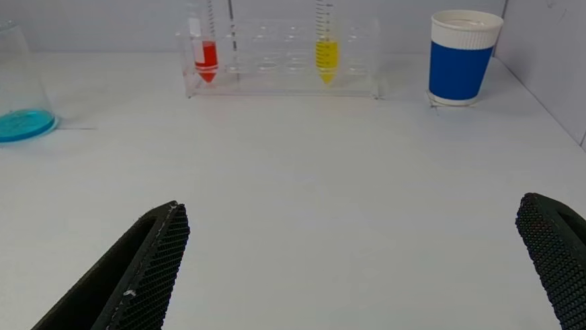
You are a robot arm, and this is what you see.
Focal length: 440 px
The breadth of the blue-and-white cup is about 0.06 m.
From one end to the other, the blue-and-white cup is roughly 0.11 m.
